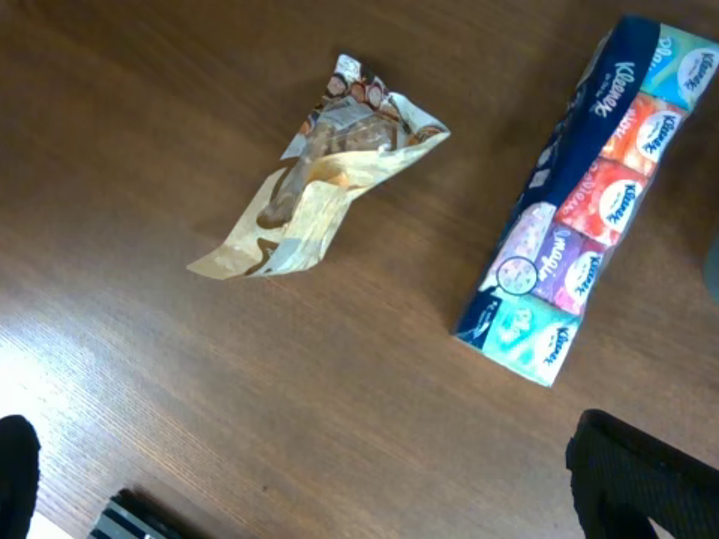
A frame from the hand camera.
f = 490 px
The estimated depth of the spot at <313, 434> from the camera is 15.7 inches.
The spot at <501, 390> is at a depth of 15.6 inches.
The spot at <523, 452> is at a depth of 15.4 inches.
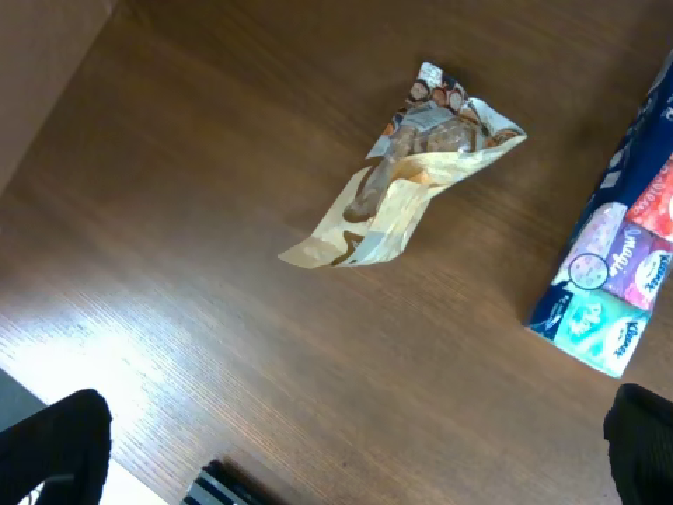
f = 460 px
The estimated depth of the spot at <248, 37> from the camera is 18.5 inches.
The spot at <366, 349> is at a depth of 16.2 inches.
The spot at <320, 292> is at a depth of 16.8 inches.
